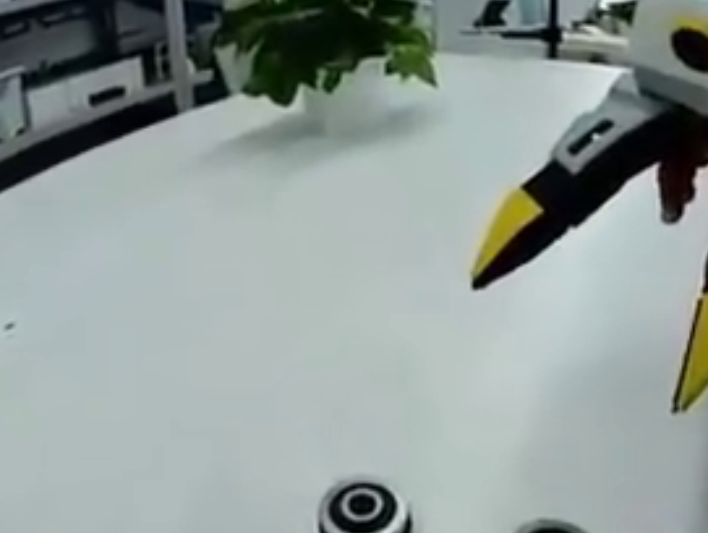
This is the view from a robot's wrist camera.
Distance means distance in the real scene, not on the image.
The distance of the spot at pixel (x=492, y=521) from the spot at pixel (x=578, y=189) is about sixteen centimetres.
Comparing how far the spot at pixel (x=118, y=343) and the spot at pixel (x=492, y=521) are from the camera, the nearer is the spot at pixel (x=492, y=521).
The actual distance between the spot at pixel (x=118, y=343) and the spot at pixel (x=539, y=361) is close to thirty-two centimetres.
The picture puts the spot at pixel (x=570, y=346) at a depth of thirty-five centimetres.
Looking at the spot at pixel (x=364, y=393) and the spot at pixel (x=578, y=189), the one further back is the spot at pixel (x=364, y=393).
